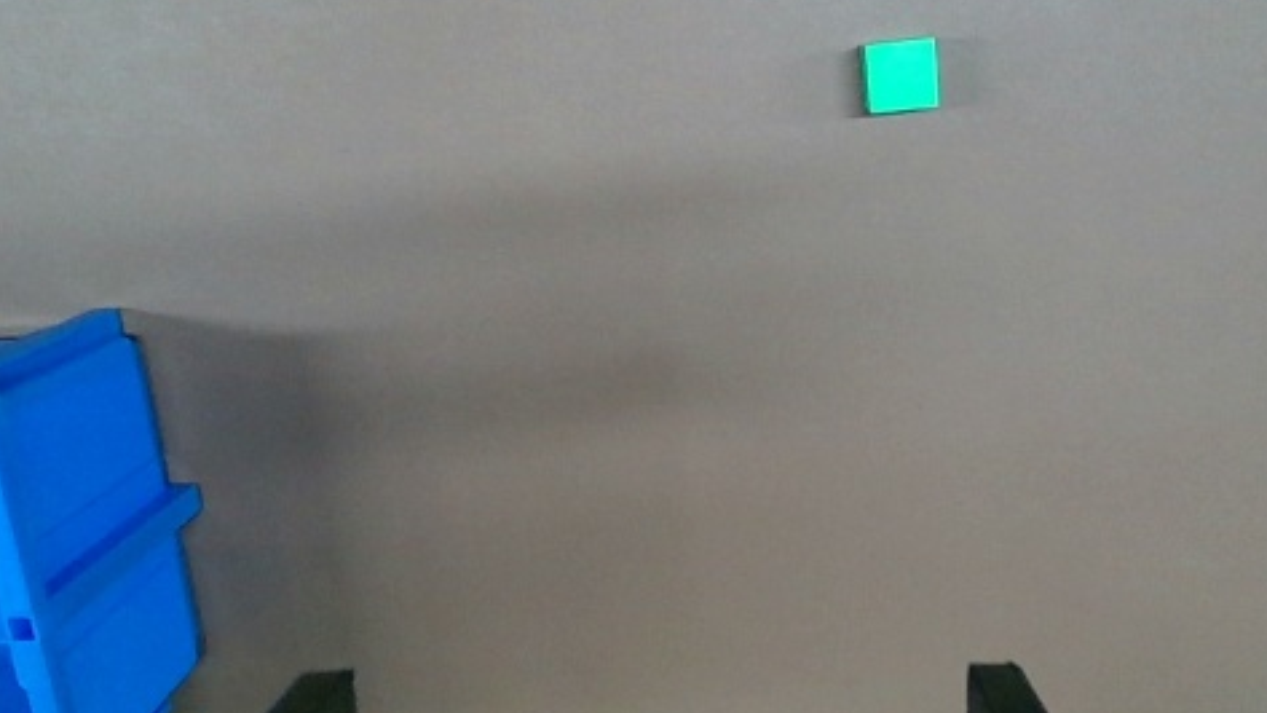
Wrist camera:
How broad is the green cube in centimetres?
4
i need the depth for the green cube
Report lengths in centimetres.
53
